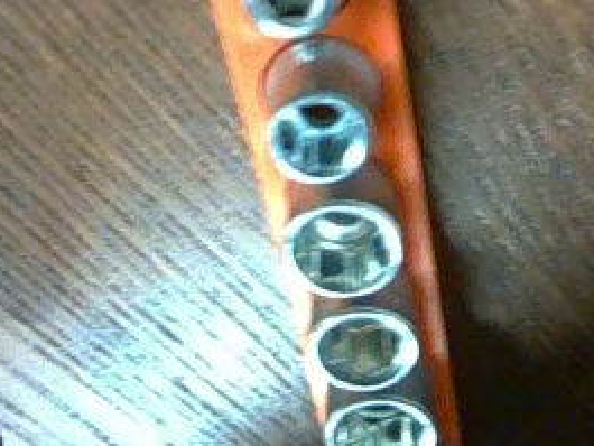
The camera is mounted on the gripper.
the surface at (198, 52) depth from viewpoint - 8.3 cm
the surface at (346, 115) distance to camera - 6.5 cm
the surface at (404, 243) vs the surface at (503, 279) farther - The surface at (503, 279)
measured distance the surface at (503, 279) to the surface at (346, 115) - 4.4 cm
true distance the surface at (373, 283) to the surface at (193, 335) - 4.3 cm
